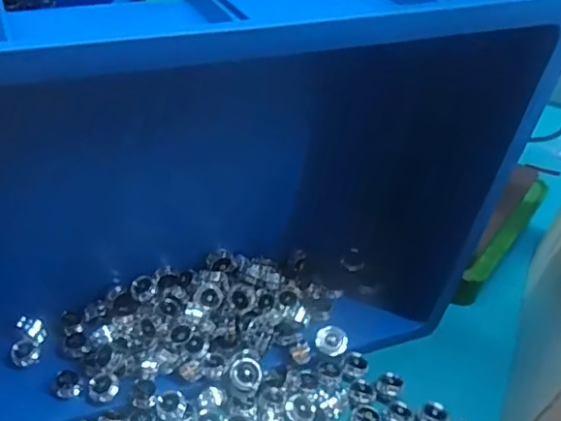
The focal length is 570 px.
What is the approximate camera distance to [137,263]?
55.5 centimetres

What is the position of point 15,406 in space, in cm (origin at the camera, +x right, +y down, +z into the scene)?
(-21.5, 15.8, 41.9)

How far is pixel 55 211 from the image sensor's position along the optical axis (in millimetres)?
489

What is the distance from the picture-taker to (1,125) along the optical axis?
1.358 feet

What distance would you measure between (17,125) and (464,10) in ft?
1.033

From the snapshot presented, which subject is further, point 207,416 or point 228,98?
point 228,98

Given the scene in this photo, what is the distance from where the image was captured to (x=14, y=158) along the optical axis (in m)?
0.437

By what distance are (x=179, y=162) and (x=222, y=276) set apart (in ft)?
0.383

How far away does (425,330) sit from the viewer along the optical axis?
0.562 meters

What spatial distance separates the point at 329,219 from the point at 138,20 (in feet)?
1.066

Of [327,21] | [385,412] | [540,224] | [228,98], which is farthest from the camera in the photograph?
[540,224]

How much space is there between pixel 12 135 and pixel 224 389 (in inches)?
10.52

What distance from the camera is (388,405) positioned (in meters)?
0.487

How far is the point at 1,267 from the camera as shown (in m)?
0.467

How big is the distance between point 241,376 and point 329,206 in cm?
20.8

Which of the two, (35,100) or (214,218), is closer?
(35,100)

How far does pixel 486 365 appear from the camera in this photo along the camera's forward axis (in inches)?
21.82

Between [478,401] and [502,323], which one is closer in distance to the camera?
[478,401]

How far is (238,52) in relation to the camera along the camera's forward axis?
329mm

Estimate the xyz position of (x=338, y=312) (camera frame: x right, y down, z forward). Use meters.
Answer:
(0.052, 0.098, 0.548)

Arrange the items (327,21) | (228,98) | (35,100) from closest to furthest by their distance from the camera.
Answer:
(327,21)
(35,100)
(228,98)

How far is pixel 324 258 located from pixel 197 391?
208mm

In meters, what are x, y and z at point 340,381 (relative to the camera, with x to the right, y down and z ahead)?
(0.051, 0.152, 0.501)
